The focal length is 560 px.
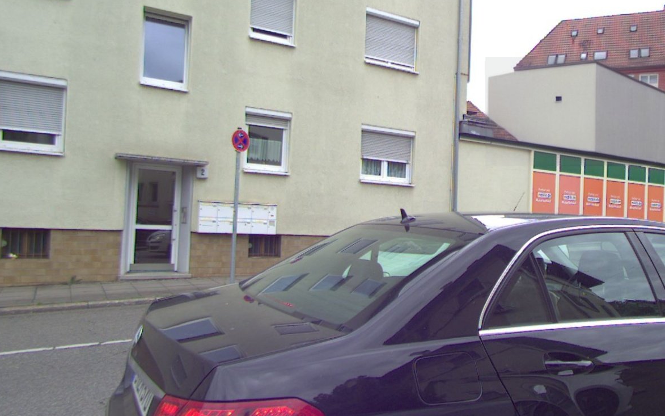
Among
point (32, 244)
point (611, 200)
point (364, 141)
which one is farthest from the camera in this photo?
point (611, 200)

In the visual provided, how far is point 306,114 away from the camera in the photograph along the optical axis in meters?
13.5

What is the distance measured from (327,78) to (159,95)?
389cm

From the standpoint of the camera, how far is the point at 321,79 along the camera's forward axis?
13.7 metres

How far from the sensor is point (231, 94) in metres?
12.7

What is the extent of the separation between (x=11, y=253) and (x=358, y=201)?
7224 mm

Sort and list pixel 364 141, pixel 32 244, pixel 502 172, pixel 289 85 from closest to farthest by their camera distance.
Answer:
pixel 32 244, pixel 289 85, pixel 364 141, pixel 502 172

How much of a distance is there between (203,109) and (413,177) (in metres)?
5.59

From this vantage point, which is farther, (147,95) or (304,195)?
(304,195)

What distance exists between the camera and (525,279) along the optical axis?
11.1ft

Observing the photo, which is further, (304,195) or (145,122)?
(304,195)

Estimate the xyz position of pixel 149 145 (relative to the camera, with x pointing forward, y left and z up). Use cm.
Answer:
(1203, 370, 124)

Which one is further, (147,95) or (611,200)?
(611,200)

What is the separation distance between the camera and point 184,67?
12443 millimetres

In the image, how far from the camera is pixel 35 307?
909 centimetres

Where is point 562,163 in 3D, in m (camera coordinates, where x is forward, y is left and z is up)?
(17.30, -7.45, 1.38)

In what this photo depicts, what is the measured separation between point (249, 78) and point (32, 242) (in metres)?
5.33

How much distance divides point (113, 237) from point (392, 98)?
287 inches

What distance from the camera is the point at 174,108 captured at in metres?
12.3

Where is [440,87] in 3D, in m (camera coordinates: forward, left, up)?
(15.24, -3.00, 3.23)

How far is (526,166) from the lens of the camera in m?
16.6

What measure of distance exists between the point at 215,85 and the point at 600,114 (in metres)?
44.1

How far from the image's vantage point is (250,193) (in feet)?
42.5
